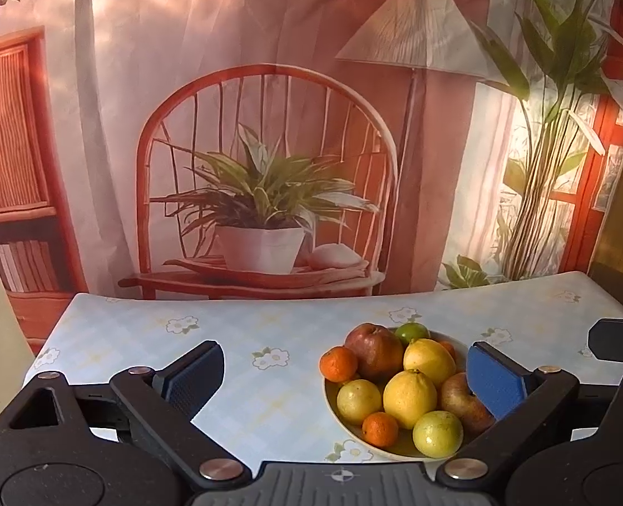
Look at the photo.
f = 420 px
Which one is closer to the lens, the point at [550, 270] or the point at [493, 11], in this image? Use a full sentence.
Comparing the point at [550, 270] and the point at [493, 11], the smaller distance from the camera belongs to the point at [493, 11].
Which has more distance from the camera: the point at [236, 396] or the point at [430, 140]? Use a full sentence.
Of the pair the point at [430, 140] and the point at [236, 396], the one farther out is the point at [430, 140].
Along the viewing direction, how far away is the point at [622, 69]? Use a full sentence.
Along the camera's viewing axis, the point at [622, 69] is 515mm out.
Depth estimate for the point at [92, 212], please. Use a full sentence.
From the viewpoint of this photo, the point at [92, 212] is 553mm away.
Find out if the point at [212, 336] is farther than 380mm from the camera
Yes
Please compute the straight-line distance between the point at [236, 396] and the point at [212, 336]. Use a full sentence.
The distance separating the point at [236, 396] and the point at [212, 336] is roughly 102mm.
Determine the distance from the point at [622, 69] to the point at [430, 140]. Use a full sentence.
The segment joining the point at [622, 69] and the point at [430, 140] has a length of 399mm.
